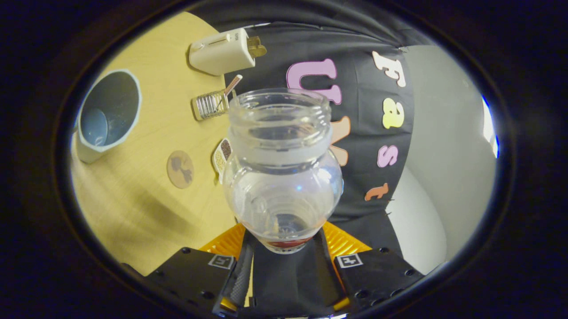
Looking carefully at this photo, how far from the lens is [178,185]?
0.756ft

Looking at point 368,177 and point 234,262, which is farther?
point 368,177

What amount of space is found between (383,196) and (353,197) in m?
0.351

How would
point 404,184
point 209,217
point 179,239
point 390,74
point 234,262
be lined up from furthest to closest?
point 404,184, point 390,74, point 209,217, point 179,239, point 234,262

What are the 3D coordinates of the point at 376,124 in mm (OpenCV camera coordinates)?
(587, -308, 791)

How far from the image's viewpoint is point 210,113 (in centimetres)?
32.6

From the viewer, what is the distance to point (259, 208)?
2.75 inches

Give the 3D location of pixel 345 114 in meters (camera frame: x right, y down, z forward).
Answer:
(0.345, -0.342, 0.759)

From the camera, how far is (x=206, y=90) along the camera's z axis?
36.3cm

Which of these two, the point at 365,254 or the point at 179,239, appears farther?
the point at 179,239

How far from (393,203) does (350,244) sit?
1502 mm

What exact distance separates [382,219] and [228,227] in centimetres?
128.8

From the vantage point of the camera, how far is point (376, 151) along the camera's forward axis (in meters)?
0.873

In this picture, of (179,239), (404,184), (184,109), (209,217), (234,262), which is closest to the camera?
(234,262)

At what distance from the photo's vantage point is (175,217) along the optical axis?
199 millimetres

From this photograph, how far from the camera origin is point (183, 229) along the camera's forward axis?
20.6 cm

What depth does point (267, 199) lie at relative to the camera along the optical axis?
68 millimetres

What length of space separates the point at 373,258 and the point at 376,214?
4.550 ft

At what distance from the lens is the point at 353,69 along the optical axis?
24.90 inches

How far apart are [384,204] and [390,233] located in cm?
34.3

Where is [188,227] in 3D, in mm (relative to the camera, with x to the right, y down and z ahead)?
(-205, 148, 225)

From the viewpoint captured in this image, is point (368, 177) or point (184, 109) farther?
point (368, 177)

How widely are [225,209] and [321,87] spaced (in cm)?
81.5
